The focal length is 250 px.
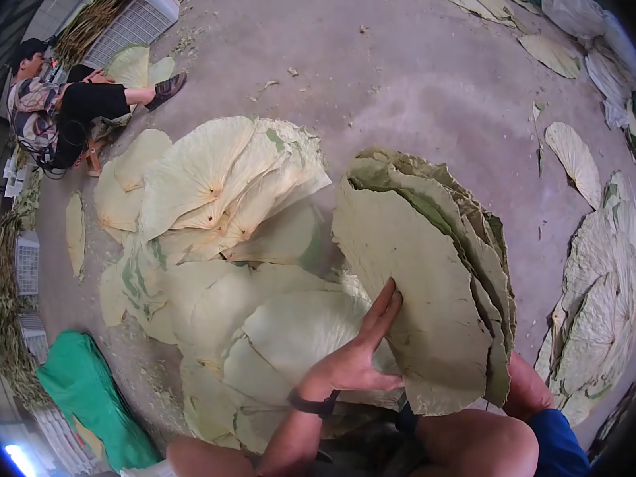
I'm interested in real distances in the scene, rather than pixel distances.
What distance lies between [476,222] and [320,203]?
1.403 feet

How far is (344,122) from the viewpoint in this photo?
0.59 m

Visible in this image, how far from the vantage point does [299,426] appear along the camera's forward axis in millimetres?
270

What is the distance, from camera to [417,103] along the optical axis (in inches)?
21.58

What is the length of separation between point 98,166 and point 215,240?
1.03m

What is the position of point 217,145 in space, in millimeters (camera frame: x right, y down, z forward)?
(-272, -251, 588)

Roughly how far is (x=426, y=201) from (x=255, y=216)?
1.375 ft

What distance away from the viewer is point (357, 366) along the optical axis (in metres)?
0.28

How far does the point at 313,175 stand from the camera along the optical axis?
0.57 meters

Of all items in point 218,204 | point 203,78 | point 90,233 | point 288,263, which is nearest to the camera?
point 218,204

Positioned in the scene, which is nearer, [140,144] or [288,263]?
[288,263]

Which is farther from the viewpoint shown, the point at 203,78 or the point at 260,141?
the point at 203,78

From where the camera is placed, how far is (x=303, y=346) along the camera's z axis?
504mm

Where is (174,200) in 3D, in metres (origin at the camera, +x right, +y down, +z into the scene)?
(-0.376, -0.096, 0.559)

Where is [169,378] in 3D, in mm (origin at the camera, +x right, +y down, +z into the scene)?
(-569, 563, 713)

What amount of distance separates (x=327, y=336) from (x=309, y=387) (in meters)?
0.24

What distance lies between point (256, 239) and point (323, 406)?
1.501 feet

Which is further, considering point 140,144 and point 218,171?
point 140,144

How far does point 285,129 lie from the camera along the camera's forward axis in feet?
2.00

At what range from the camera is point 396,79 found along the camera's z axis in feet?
1.85

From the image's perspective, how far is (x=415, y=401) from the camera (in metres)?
0.21

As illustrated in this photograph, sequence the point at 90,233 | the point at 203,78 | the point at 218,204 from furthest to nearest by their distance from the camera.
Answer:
the point at 90,233
the point at 203,78
the point at 218,204

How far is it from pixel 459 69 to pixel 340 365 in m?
0.80
